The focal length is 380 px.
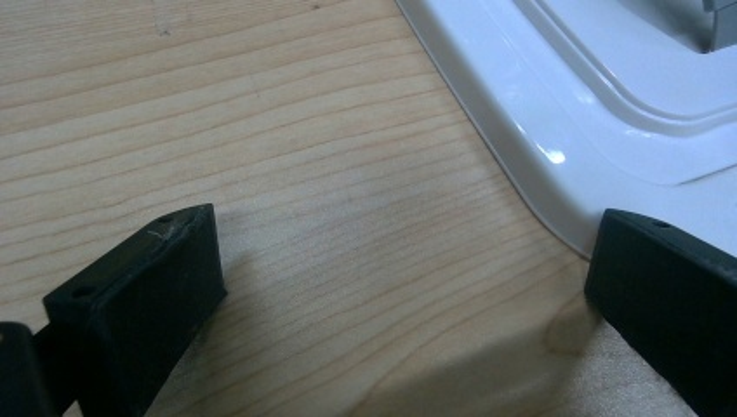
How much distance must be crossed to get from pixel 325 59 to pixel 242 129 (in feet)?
0.125

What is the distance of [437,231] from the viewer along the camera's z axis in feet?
0.341

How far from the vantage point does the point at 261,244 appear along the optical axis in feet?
0.337

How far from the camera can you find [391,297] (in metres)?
0.097

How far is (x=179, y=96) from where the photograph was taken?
12.3cm

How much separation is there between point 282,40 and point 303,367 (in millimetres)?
108

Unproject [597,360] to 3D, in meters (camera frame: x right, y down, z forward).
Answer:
(0.055, 0.037, 0.090)

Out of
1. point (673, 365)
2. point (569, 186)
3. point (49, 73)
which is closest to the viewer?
point (673, 365)

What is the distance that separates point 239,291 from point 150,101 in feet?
0.236

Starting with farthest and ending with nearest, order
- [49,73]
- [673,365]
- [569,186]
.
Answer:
[49,73]
[569,186]
[673,365]

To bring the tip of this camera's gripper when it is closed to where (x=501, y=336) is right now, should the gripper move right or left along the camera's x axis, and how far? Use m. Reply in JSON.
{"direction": "right", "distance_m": 0.023}

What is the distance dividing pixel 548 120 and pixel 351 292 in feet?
0.226

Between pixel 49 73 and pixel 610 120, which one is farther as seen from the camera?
pixel 49 73

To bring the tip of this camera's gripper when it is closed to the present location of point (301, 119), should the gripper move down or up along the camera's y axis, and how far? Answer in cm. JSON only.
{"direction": "up", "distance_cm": 3.6}

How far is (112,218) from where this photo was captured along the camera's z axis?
4.17 inches

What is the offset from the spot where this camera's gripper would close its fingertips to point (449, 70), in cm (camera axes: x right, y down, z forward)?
(1.7, -5.3, 1.1)

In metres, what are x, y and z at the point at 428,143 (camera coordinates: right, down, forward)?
(0.018, -0.020, 0.116)

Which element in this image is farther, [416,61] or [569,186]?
[416,61]

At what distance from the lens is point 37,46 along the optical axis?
0.431ft

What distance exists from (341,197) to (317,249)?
1.7 centimetres

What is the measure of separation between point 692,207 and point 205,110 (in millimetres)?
139

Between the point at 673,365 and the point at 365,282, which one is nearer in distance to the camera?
the point at 673,365

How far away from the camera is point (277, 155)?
114 mm

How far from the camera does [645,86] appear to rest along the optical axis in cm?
10.7

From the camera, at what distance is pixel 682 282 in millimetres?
64

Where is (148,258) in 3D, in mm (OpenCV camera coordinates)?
(-37, 8, 64)

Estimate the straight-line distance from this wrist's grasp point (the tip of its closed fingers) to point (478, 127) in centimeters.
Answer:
4.1
